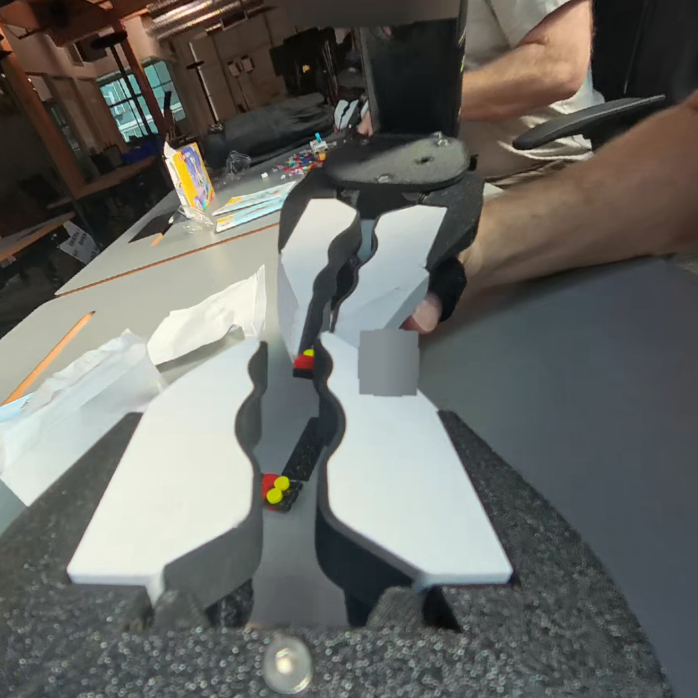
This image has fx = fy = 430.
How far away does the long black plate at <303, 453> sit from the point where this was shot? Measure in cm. Its depth is about 24.6cm.
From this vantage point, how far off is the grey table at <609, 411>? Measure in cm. That's 22.8cm.
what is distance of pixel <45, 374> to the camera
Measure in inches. The depth is 17.5in.
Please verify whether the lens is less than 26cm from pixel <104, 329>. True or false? False.
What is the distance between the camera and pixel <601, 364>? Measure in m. The camera is 0.260m from pixel <601, 364>.
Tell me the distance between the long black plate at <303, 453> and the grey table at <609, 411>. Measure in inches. Straight line: 6.2in.
